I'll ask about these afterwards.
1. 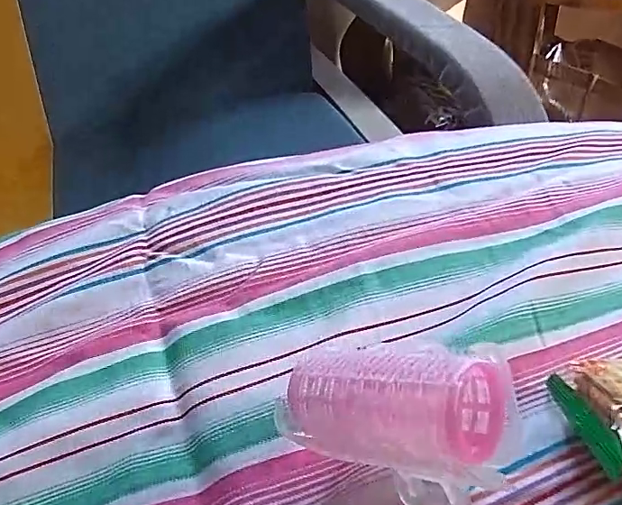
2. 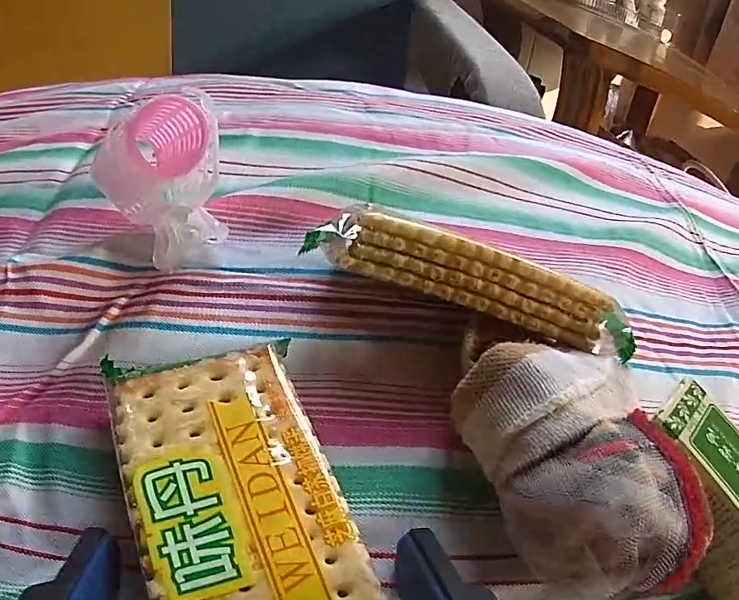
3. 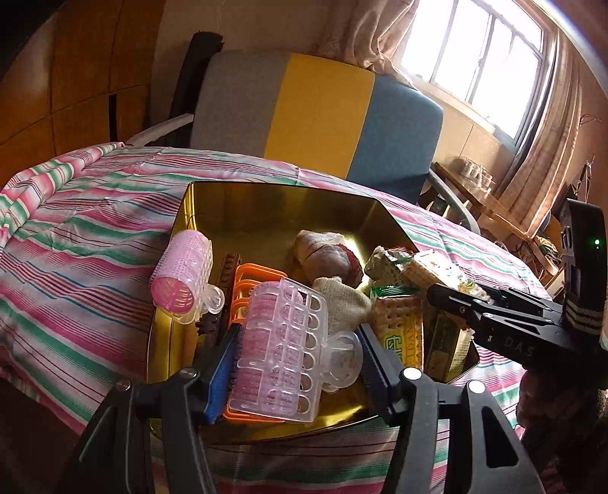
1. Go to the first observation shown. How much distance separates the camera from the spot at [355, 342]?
Looking through the camera, the spot at [355, 342] is about 20.6 cm away.
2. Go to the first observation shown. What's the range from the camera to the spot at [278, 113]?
The camera is separated from the spot at [278, 113] by 73.7 cm.
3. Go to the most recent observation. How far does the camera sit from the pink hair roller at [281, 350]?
From the lens, the pink hair roller at [281, 350] is about 9.5 cm away.
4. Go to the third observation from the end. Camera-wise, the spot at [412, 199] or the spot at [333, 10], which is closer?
Between the spot at [412, 199] and the spot at [333, 10], the one closer to the camera is the spot at [412, 199].
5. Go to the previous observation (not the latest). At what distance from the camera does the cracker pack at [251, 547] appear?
In camera coordinates, the cracker pack at [251, 547] has a depth of 9.3 cm.
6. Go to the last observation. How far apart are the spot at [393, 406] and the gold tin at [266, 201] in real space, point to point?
The distance separating the spot at [393, 406] and the gold tin at [266, 201] is roughly 27.9 cm.
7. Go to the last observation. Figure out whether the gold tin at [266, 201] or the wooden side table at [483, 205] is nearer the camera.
Out of the wooden side table at [483, 205] and the gold tin at [266, 201], closest to the camera is the gold tin.
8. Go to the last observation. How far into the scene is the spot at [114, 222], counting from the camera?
The camera is separated from the spot at [114, 222] by 24.5 cm.
